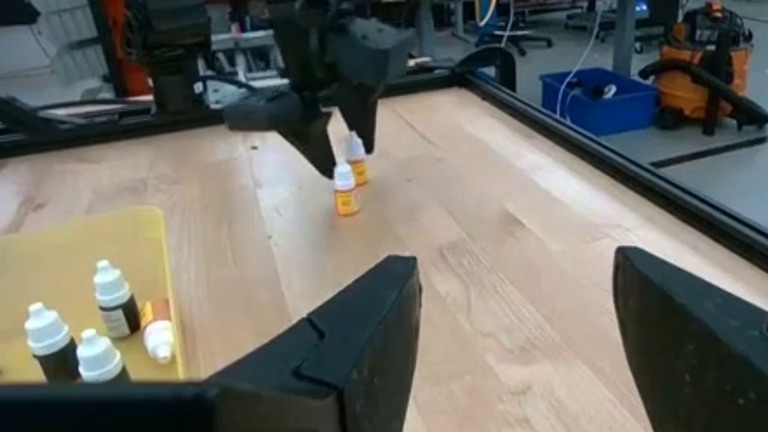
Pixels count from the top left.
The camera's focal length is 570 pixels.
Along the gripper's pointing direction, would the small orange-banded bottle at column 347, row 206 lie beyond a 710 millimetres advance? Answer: No
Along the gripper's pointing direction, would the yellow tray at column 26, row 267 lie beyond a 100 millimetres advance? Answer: Yes
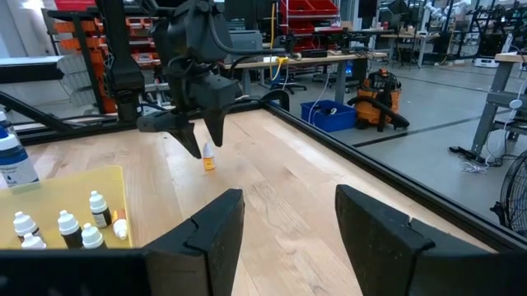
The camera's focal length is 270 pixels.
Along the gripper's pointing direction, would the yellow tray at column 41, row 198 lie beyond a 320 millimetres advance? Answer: No
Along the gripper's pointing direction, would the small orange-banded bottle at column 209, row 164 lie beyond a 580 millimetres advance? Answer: No
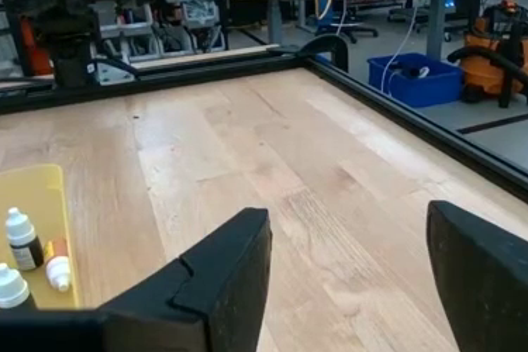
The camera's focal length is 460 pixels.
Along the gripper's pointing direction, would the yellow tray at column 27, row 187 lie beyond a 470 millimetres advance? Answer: No
